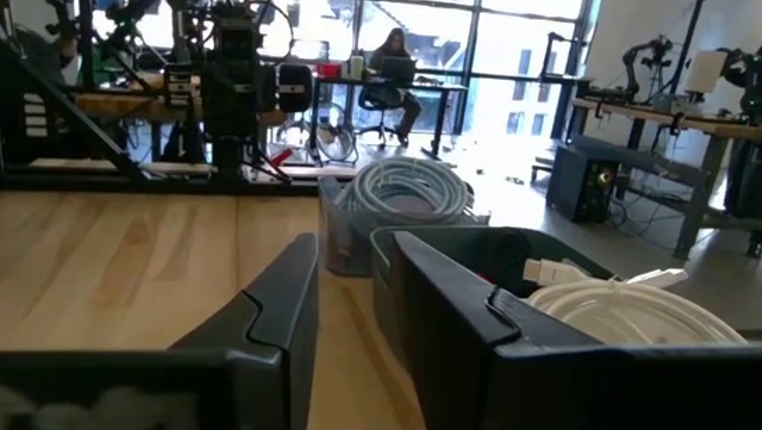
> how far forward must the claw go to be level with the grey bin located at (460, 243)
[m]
Roughly 0.325 meters.
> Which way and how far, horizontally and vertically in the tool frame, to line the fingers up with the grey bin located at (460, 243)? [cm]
13.2 centimeters to the right and 17.2 centimeters down.
